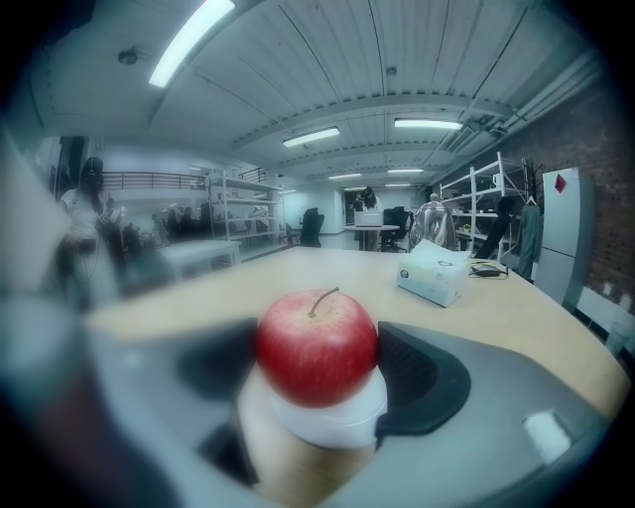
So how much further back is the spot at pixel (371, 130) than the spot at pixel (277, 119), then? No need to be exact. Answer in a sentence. My estimate is 0.6 m.
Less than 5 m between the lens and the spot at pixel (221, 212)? Yes.
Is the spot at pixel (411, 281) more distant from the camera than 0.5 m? No.
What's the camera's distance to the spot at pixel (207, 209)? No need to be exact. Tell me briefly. Estimated at 3.0 m.
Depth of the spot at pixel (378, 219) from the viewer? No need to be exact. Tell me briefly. Depth: 2.3 m.
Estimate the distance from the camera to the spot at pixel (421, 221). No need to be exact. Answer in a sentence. The depth is 0.4 m.
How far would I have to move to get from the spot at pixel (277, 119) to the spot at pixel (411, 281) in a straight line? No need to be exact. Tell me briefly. Somewhere around 3.2 m.
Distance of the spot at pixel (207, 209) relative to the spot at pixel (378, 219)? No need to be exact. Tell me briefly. Best guess: 3.6 m.
